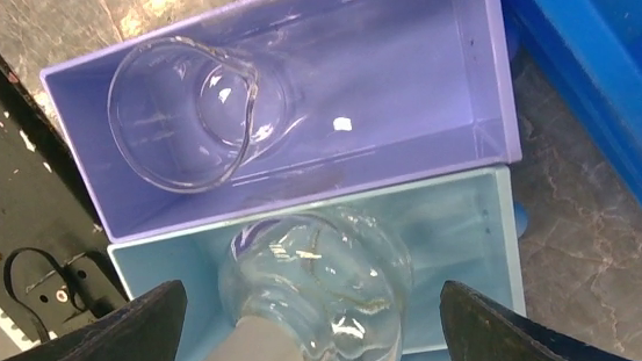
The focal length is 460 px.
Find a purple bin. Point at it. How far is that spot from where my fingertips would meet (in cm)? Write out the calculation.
Where the fingertips would meet: pixel (311, 294), depth ≈ 14.9 cm
Purple bin: pixel (392, 35), depth ≈ 20.9 cm
Forward = object depth − fingertip depth = 20.9 − 14.9 = 6.0 cm
Right of the fingertips ≈ 3.7 cm
Down from the fingertips ≈ -11.1 cm
Straight-line distance = √(forward² + right² + down²) = √(6.0² + 3.7² + (-11.1)²) = 13.1 cm
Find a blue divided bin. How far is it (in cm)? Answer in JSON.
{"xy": [622, 78], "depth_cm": 12.8}
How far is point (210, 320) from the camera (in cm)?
26.1
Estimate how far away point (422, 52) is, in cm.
20.9
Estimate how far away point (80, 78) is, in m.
0.18
